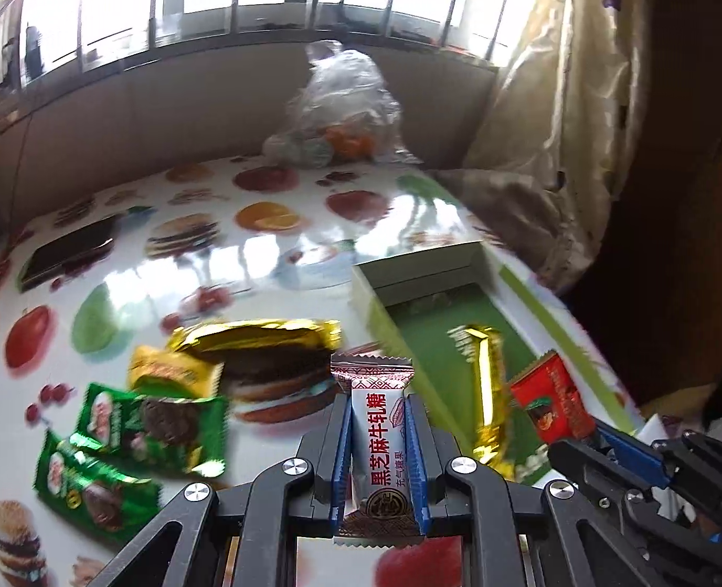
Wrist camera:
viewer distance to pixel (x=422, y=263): 29.8 cm
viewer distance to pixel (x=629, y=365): 69.1 cm
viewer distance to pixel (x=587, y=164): 50.4 cm
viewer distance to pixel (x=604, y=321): 74.2 cm
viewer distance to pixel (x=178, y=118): 42.5 cm
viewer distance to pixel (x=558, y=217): 58.6 cm
